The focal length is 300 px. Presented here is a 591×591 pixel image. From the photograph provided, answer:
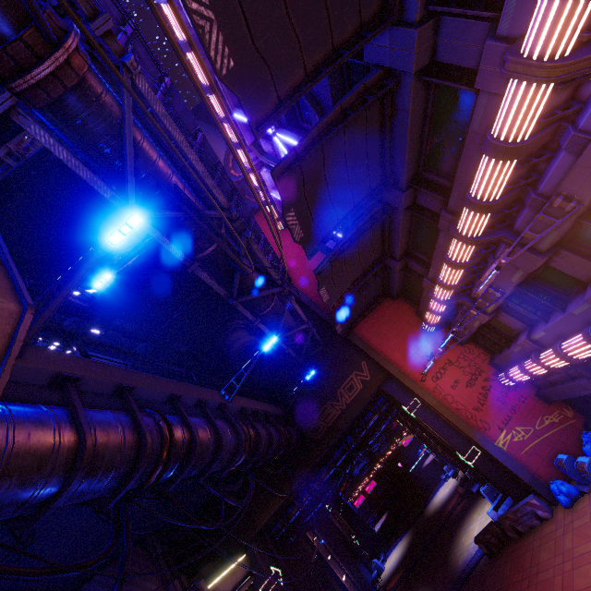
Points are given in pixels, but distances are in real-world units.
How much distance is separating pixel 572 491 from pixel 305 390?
14.0m

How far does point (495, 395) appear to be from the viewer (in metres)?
16.0

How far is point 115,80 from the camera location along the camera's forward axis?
6375 millimetres

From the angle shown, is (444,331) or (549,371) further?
(444,331)

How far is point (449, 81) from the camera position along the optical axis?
23.0ft

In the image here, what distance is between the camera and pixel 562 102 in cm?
586

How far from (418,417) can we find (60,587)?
61.2 feet

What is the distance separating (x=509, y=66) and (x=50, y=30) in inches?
294

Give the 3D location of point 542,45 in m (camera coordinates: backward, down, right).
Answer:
(-4.84, -4.09, 4.04)

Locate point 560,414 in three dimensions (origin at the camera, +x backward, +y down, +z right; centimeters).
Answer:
(-1491, 599, 1340)

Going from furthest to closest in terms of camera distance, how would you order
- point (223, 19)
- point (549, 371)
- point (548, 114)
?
point (549, 371) → point (548, 114) → point (223, 19)

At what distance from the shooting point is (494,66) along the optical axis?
5867mm

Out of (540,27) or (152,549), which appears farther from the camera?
(152,549)

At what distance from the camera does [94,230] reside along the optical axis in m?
11.1

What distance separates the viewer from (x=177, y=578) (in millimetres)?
14047

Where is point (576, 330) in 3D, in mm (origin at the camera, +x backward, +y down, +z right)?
(-9945, 1165, 9464)

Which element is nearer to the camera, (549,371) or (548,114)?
(548,114)

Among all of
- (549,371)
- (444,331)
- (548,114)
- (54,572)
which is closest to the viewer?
(54,572)

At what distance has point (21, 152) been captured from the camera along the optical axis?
12344 millimetres

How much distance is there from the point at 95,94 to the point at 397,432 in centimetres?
5629

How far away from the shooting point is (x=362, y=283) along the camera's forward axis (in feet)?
52.9

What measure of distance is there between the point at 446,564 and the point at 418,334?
14.5 m

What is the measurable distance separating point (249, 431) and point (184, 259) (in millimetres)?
7593
